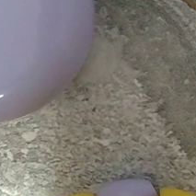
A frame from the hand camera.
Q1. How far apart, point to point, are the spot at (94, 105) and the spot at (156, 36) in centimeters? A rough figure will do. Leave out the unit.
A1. 2

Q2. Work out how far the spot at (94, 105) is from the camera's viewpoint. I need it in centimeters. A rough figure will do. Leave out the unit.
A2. 9

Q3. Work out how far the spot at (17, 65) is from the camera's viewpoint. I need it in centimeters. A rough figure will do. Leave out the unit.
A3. 7

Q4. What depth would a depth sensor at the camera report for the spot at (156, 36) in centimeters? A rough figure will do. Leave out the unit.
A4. 8

